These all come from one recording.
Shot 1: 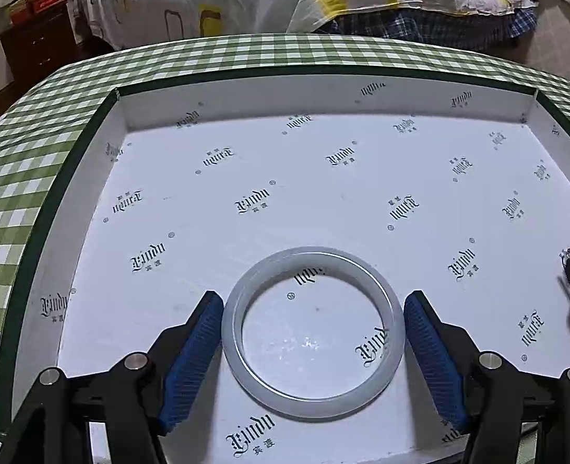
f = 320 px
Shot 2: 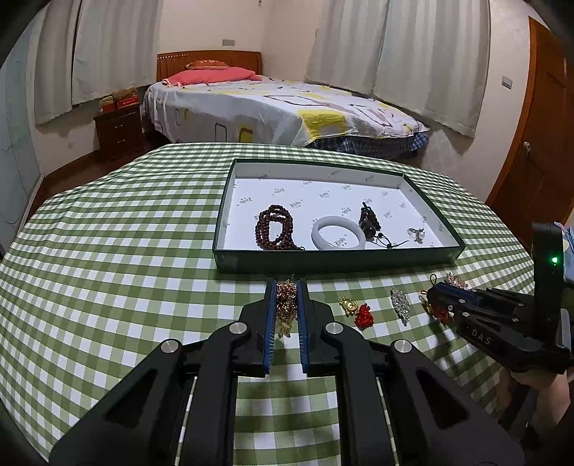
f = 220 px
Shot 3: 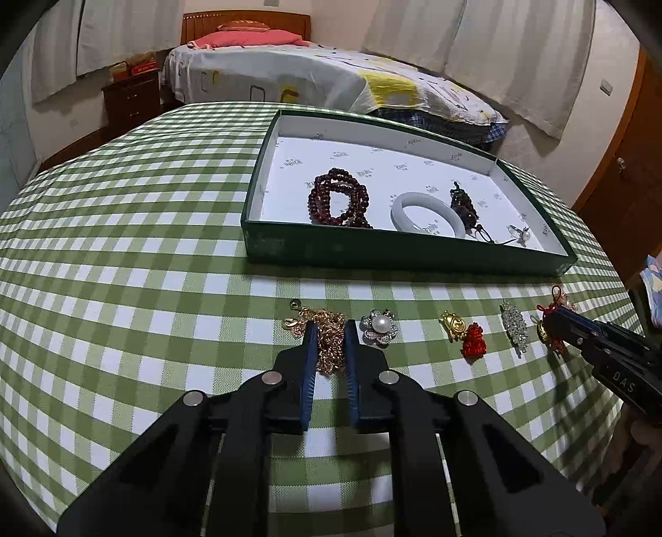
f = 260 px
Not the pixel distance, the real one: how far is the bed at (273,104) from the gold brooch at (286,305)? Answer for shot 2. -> 26.0 in
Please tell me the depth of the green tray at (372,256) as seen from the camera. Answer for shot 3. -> 6.2 in
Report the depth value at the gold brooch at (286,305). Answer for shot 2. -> 5.0 in
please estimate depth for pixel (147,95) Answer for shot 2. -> 59.2 in
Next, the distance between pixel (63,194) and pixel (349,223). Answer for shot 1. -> 5.8 in
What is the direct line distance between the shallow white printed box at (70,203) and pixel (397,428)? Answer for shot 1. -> 7.1 in
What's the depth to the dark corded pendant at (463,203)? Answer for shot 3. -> 9.4 in
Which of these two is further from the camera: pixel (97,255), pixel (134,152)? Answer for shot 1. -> pixel (134,152)
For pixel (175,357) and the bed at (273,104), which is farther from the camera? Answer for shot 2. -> the bed at (273,104)
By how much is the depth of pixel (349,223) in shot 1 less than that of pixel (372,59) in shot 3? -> 42.6 in
